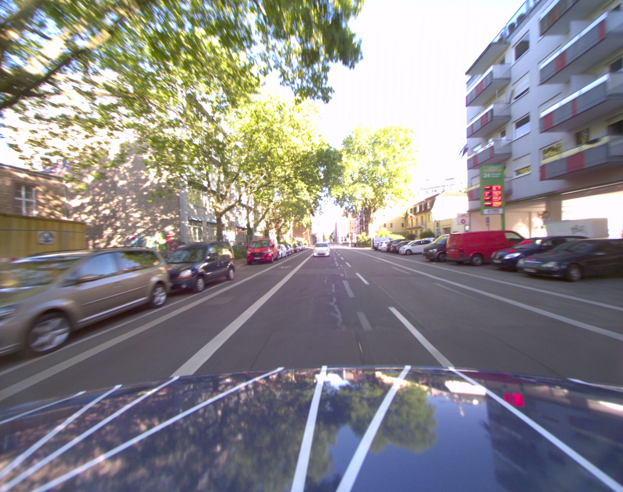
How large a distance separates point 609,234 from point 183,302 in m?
21.2

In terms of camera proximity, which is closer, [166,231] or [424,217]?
[166,231]

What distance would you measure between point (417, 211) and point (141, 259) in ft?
211

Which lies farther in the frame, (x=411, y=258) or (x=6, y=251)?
(x=411, y=258)

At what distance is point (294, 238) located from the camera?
238ft

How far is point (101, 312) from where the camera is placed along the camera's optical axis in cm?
506

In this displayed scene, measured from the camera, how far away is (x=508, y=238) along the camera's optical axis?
12937mm

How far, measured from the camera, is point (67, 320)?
14.6ft

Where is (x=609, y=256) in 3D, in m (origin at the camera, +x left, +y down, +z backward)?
(-10.18, 0.36, -7.82)

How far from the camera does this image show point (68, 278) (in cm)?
458

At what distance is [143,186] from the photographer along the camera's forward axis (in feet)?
78.1

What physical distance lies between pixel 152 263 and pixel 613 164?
18.8 metres

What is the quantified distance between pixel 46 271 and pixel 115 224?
23558 millimetres

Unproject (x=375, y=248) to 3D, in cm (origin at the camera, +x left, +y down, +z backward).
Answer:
(-1036, 36, -3844)

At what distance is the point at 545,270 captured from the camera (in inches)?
322

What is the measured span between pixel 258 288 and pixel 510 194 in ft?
65.7

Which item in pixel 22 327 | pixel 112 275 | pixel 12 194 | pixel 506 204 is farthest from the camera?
pixel 12 194

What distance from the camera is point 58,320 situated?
4.24m

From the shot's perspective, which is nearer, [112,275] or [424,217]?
[112,275]

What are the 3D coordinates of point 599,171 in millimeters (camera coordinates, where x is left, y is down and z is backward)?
(-14566, -3778, -11547)

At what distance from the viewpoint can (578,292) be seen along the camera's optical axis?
6886 mm

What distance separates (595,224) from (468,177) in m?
12.0

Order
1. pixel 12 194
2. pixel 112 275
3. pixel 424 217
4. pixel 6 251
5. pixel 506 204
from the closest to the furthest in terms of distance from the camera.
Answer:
pixel 112 275
pixel 6 251
pixel 506 204
pixel 12 194
pixel 424 217
